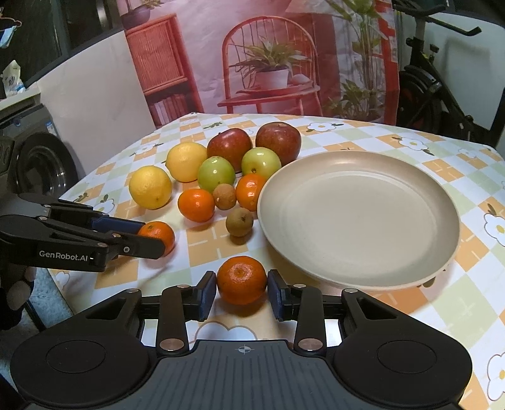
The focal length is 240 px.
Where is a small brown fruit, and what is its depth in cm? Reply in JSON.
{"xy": [239, 219], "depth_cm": 21.3}
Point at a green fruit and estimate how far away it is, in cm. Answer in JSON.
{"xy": [216, 171], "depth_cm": 26.3}
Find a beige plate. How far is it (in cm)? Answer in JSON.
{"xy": [365, 221], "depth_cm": 20.3}
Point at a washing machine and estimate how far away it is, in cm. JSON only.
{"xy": [46, 170], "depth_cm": 93.6}
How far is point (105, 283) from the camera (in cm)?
20.9
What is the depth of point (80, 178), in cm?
121.1
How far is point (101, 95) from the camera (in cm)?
96.5
